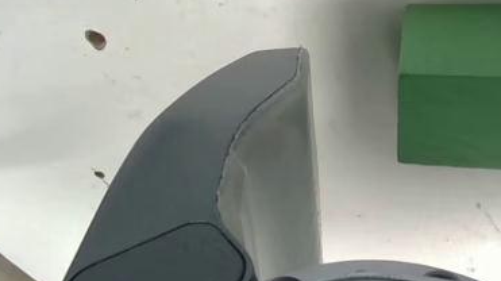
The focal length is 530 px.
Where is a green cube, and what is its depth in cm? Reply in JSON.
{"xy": [466, 64], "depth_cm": 15.8}
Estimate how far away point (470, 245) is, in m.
0.27
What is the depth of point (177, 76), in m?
0.23
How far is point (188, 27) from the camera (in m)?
0.21
